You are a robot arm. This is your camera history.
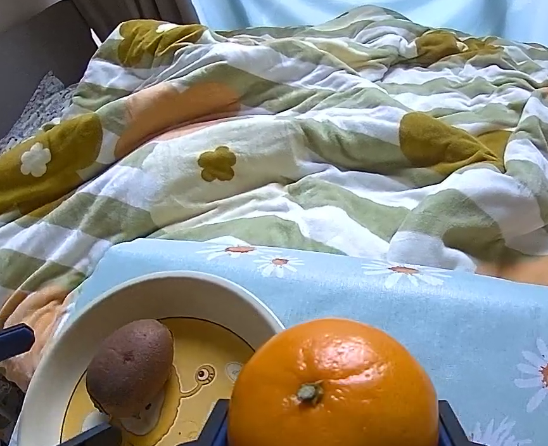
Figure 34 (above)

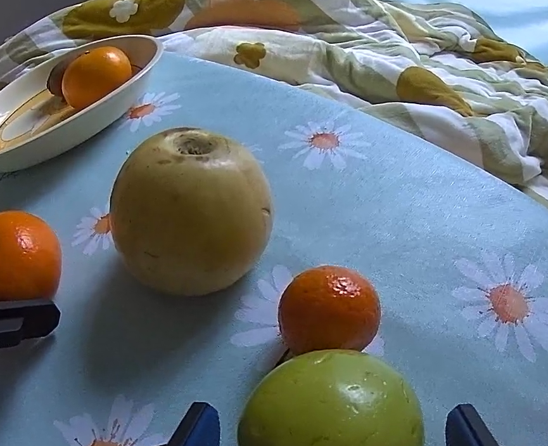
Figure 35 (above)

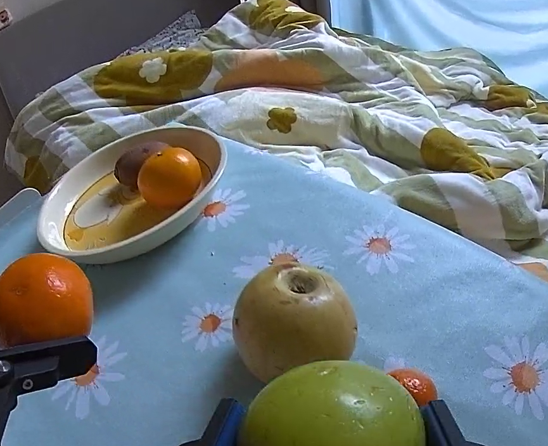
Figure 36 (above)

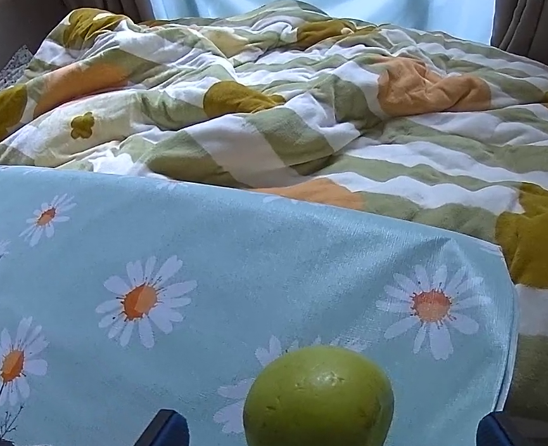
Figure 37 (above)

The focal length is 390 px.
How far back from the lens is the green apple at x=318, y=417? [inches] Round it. Roughly 4 in.
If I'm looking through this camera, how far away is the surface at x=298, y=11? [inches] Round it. Roughly 42 in.
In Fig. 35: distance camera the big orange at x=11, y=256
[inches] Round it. Roughly 6 in.
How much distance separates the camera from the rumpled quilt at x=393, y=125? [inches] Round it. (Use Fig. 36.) Roughly 29 in.
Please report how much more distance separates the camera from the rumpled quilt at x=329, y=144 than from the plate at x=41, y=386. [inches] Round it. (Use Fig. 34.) Roughly 16 in.
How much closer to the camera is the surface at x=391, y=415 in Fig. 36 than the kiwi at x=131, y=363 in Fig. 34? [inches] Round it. 5 in.
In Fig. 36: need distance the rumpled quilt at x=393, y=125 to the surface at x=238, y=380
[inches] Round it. Roughly 25 in.
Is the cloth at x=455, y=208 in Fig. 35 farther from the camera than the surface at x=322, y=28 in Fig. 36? No.
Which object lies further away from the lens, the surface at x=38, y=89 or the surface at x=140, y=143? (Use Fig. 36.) The surface at x=38, y=89.
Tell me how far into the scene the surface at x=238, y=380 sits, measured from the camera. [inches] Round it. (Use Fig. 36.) Roughly 9 in.
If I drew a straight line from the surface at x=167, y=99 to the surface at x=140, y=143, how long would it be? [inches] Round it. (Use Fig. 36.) Roughly 24 in.
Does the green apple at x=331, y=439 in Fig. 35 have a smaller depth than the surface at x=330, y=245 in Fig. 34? Yes.
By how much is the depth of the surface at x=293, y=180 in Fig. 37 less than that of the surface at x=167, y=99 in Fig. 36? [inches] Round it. 17 in.
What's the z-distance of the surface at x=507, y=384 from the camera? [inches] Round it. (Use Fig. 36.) Roughly 8 in.
